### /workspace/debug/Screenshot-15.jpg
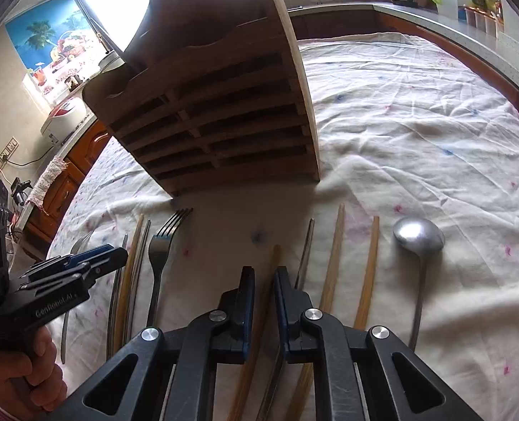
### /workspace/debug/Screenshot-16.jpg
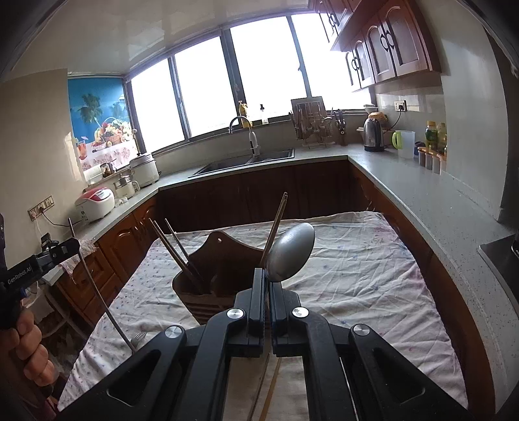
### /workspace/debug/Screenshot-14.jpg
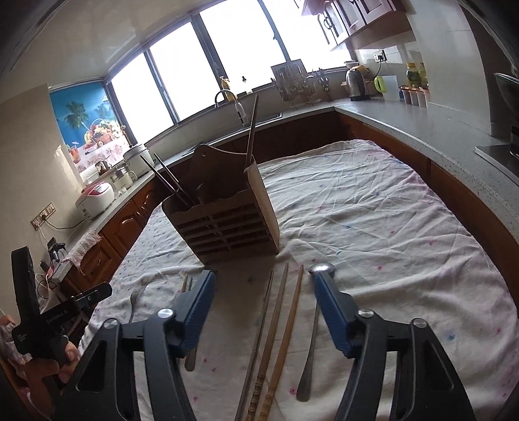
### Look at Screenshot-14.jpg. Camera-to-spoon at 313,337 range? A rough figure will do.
About 183 mm

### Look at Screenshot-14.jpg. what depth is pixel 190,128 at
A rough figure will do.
About 1738 mm

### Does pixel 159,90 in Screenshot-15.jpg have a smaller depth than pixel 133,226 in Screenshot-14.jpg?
Yes

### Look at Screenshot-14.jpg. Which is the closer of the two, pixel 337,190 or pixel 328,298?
Pixel 328,298

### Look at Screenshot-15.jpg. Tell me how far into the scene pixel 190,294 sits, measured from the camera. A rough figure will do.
About 138 mm

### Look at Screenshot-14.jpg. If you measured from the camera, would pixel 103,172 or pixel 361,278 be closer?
Pixel 361,278

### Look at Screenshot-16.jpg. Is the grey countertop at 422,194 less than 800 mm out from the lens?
Yes

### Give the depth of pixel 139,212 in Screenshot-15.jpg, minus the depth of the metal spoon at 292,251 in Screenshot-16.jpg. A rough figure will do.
109 mm

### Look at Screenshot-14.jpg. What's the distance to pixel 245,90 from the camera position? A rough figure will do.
About 1534 mm

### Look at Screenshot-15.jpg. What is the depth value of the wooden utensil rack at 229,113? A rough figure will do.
About 120 mm

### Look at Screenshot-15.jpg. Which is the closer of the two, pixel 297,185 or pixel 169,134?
Pixel 169,134

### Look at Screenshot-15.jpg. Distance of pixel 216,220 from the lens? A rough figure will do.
About 168 mm

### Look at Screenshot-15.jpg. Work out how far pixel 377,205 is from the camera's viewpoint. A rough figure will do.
About 128 mm

